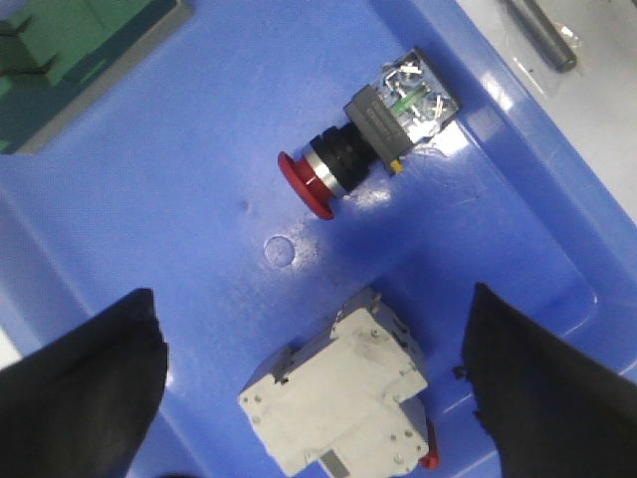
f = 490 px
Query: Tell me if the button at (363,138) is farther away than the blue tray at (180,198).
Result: no
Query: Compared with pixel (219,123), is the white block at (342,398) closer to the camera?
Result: yes
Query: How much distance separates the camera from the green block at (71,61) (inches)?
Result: Looks like 8.9 inches.
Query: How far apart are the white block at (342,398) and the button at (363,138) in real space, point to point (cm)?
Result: Close to 11.2 centimeters.
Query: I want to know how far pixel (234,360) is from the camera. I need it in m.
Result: Approximately 0.255 meters.
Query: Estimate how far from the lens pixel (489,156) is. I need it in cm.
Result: Around 22.5 centimeters.
